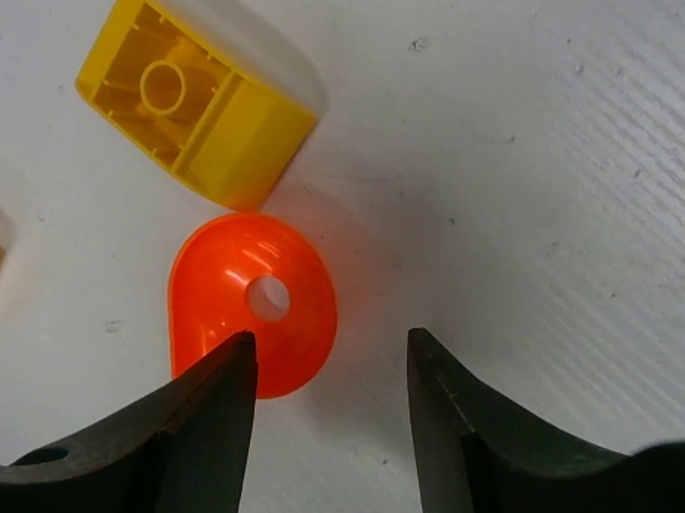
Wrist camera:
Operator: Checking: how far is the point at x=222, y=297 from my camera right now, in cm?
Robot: 15.9 cm.
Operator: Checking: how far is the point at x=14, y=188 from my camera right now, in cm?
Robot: 19.1 cm.
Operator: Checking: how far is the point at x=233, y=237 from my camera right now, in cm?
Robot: 15.5 cm.
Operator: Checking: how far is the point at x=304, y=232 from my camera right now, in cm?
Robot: 15.9 cm.
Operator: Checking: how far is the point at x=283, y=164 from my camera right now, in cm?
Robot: 15.4 cm.
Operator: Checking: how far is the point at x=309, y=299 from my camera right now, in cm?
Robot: 15.3 cm.
